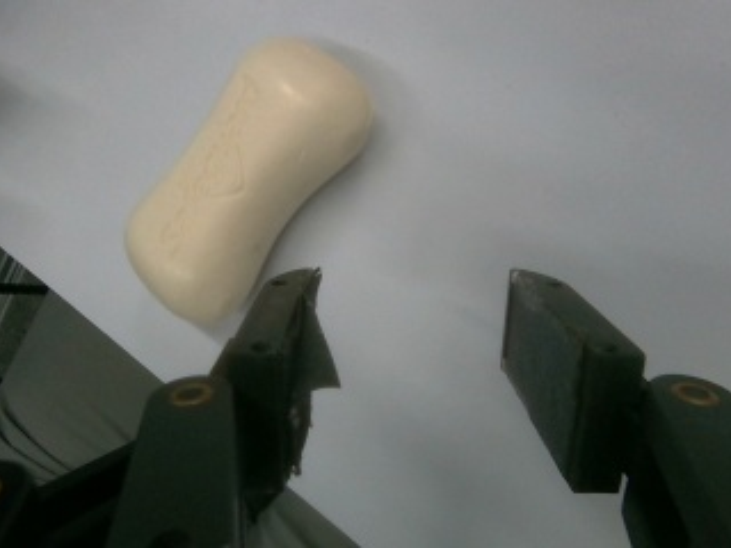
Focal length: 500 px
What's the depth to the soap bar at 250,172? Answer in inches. 5.9 in
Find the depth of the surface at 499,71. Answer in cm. 14.7 cm
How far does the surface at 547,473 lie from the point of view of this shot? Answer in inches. 5.2 in
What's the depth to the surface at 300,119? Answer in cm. 14.6 cm
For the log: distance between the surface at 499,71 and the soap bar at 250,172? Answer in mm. 80 mm
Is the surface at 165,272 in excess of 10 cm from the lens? Yes
